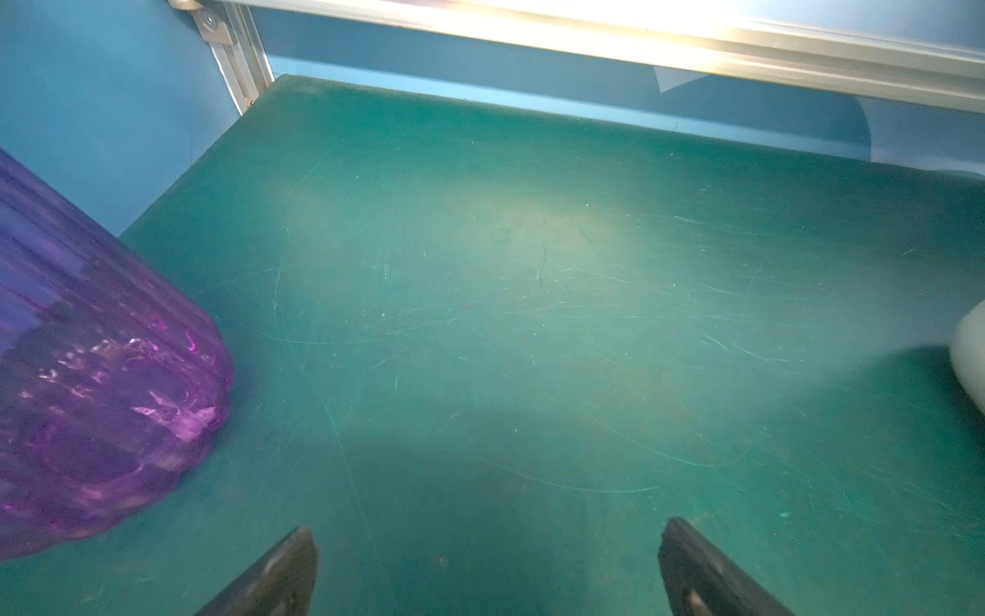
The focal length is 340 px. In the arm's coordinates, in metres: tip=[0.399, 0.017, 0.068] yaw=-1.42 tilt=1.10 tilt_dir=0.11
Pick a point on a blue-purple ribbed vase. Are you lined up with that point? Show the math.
Blue-purple ribbed vase: pixel (91, 373)
Spot straight below the gripper: (472, 556)
Error right in the image ~ -0.130 m
Error up in the image ~ 0.043 m
Image right, in the arm's axes = (cos(yaw), sin(yaw)) = (cos(-1.42), sin(-1.42)) = (0.150, -0.989)
Image up, in the arm's axes = (-sin(yaw), cos(yaw)) = (0.989, 0.150)
Move = error right * image right + error up * image up = -0.130 * (0.150, -0.989) + 0.043 * (0.989, 0.150) = (0.023, 0.135) m
Goal = tip + move = (0.399, 0.017) + (0.023, 0.135) = (0.422, 0.152) m
Length of the move = sqrt(0.023**2 + 0.135**2) = 0.137 m
Lined up (within 0.02 m)? 0.137 >= 0.02, so no
